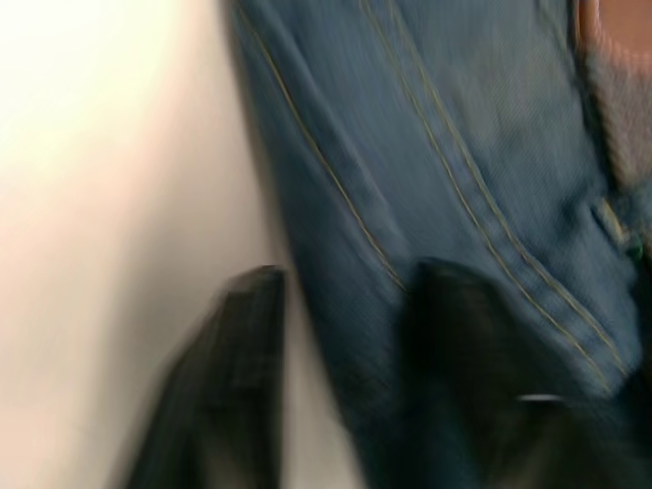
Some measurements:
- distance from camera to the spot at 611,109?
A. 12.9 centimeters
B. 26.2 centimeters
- A.
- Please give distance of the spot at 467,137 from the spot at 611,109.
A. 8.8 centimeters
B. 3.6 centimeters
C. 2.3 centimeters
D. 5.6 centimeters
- D.
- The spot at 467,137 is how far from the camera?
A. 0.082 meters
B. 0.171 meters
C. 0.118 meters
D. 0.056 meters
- C.
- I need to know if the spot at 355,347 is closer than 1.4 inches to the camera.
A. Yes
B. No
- B.
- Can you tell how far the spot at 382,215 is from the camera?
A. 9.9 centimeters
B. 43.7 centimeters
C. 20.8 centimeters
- A.
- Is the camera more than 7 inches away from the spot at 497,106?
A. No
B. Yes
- A.
